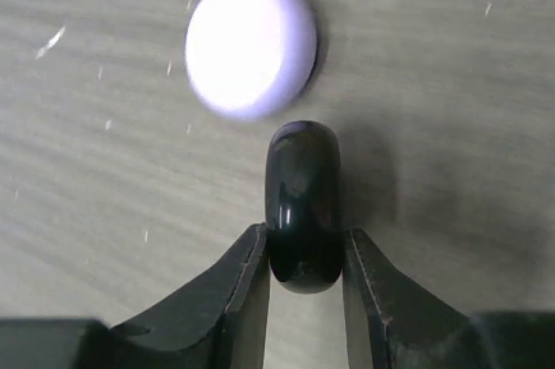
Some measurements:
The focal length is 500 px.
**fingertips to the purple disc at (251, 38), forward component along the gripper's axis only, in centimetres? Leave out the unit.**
5.5

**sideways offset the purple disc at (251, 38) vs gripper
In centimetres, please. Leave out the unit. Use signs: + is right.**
-1.8

